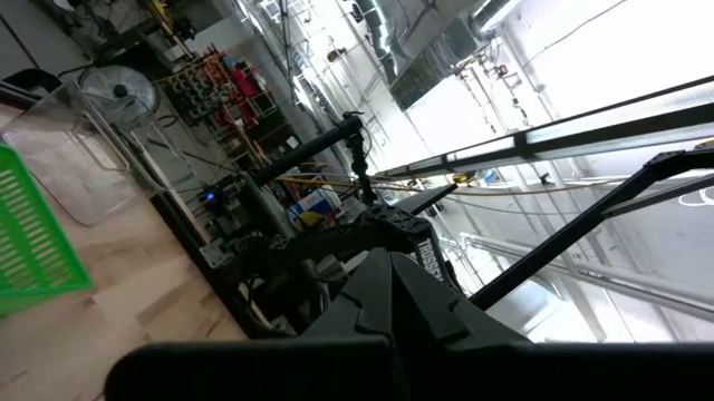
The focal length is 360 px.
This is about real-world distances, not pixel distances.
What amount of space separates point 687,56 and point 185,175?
2184 mm

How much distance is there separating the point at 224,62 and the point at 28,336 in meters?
3.777

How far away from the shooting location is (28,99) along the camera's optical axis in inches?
20.20

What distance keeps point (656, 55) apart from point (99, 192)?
2.338 metres

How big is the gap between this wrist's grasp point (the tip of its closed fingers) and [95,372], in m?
0.309

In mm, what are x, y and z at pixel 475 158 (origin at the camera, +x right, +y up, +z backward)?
(1000, 393, -3120)

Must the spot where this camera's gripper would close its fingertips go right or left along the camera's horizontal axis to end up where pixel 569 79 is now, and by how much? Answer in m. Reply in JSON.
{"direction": "right", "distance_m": 1.308}

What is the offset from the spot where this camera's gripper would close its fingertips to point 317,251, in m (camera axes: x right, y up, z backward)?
(-0.093, -0.073, -0.597)

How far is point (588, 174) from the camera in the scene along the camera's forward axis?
2655mm

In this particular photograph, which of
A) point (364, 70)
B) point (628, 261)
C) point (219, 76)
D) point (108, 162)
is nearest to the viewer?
point (108, 162)

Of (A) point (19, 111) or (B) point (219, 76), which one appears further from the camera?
(B) point (219, 76)

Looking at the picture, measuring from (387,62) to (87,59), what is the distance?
2.540 m

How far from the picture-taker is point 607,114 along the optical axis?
2.026m

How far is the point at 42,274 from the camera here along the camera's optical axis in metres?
0.304

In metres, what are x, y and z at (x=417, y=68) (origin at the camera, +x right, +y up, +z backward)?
(0.506, 1.192, -3.163)

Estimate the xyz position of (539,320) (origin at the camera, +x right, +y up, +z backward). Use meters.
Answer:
(1.702, -1.104, -3.407)

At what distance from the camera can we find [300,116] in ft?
13.137

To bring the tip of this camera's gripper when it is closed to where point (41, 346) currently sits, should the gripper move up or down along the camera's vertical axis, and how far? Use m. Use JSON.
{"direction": "down", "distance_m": 0.086}

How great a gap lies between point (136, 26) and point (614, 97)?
372.2 centimetres

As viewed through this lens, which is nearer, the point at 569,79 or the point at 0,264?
the point at 0,264

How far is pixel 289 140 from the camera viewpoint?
3.880 m

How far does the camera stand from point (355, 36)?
13.214 ft

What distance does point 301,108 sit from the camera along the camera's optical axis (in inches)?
157.49

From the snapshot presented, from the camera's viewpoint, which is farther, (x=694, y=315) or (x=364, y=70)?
(x=364, y=70)

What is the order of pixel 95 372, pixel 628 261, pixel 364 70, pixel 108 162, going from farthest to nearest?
pixel 364 70, pixel 628 261, pixel 108 162, pixel 95 372

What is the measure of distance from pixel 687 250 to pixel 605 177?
64.6cm

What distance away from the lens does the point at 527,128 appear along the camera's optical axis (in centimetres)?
259.2
